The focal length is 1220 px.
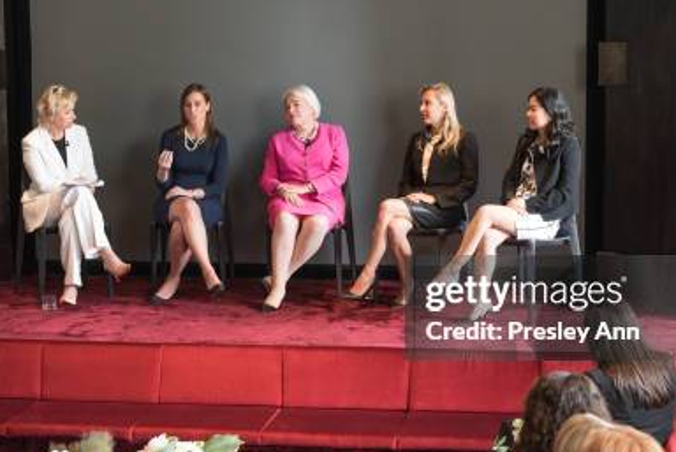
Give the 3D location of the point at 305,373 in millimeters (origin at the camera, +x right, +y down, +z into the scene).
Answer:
(-133, 602, 4985)

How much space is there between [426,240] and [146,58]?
1.90 metres

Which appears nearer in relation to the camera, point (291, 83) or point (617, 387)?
point (617, 387)

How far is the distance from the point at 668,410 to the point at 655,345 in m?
0.61

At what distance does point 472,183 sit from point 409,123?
94 centimetres

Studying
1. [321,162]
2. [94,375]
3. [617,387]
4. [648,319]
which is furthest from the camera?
[321,162]

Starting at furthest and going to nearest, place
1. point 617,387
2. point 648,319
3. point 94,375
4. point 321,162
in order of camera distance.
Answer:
point 321,162
point 94,375
point 648,319
point 617,387

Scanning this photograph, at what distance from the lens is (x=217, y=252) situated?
656 centimetres

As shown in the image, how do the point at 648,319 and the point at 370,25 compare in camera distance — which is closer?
the point at 648,319

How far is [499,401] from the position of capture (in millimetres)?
4799

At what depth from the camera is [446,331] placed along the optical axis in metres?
4.93

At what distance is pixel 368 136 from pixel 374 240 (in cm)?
105

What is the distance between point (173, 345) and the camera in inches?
200

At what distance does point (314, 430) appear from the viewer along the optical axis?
180 inches

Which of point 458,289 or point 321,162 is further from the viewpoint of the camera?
point 321,162

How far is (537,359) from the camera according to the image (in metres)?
4.75

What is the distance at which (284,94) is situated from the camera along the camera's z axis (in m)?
6.72

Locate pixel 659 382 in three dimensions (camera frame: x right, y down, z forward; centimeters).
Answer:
(88, 43, 339)

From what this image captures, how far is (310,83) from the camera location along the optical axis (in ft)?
22.3

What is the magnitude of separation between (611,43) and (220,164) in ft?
6.98

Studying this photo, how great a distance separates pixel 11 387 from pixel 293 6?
2731 millimetres

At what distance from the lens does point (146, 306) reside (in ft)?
19.6

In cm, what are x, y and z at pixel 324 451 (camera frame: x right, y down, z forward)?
(-5, 83, 454)
